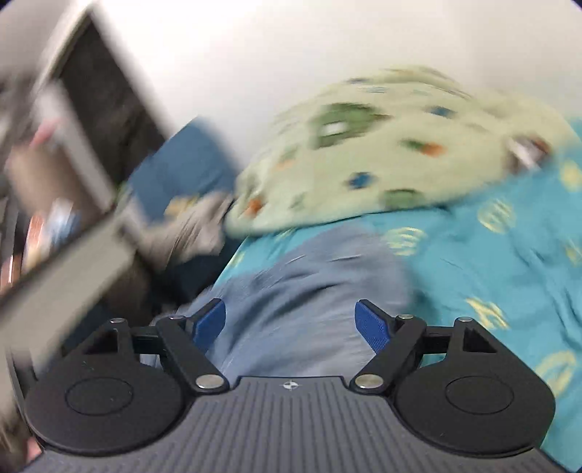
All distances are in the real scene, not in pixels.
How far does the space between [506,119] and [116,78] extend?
1.97 meters

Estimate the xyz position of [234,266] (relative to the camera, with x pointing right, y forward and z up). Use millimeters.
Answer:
(-149, 686, -75)

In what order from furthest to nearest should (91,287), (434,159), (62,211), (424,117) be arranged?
(62,211) → (91,287) → (424,117) → (434,159)

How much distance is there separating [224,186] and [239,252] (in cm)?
60.1

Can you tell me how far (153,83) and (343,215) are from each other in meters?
1.29

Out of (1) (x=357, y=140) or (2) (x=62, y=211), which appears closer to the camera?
(1) (x=357, y=140)

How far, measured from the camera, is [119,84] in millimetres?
1275

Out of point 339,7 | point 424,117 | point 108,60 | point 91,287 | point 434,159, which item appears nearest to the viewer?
point 434,159

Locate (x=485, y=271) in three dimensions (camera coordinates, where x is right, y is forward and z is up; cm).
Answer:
(24.1, 27.3, -4.3)

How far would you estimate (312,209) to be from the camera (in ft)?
1.94

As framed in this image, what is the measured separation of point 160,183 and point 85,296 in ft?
2.77

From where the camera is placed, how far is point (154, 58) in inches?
41.50

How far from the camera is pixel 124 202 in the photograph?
160.2 cm

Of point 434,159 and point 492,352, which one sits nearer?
point 492,352

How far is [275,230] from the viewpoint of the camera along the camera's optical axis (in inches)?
26.72

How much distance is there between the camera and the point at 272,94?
1071 mm

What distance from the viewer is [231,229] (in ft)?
2.43

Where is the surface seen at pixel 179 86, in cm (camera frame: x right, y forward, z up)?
(-56.9, 112.4, 75.7)

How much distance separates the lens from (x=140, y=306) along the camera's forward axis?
115.7 centimetres

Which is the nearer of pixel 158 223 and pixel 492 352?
pixel 492 352

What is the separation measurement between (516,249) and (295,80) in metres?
1.06

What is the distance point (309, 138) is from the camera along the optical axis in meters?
0.66

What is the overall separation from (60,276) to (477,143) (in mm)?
1016
